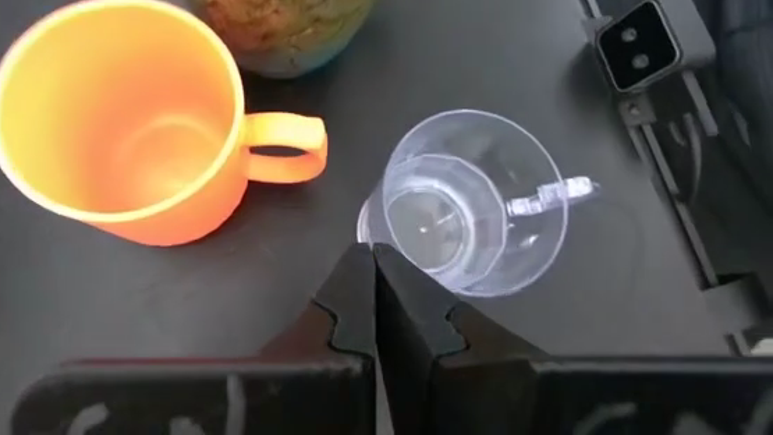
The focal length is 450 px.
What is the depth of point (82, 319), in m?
0.215
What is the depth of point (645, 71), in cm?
25.8
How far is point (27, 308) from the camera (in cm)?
21.3
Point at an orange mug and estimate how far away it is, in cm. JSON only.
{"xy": [124, 134], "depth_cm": 23.0}
